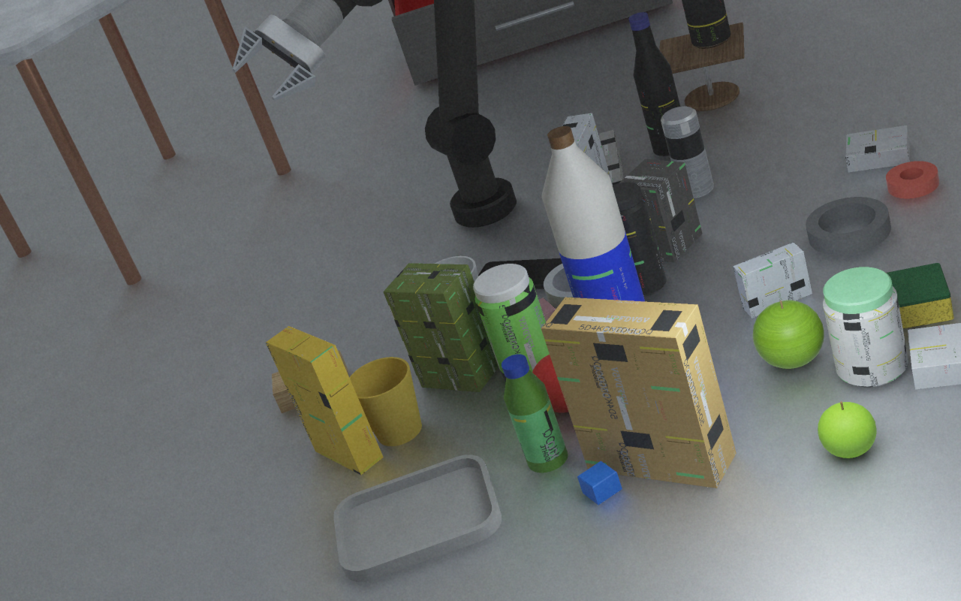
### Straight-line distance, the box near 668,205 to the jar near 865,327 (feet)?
1.4

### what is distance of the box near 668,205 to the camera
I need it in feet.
6.3

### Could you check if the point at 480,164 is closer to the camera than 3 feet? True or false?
False

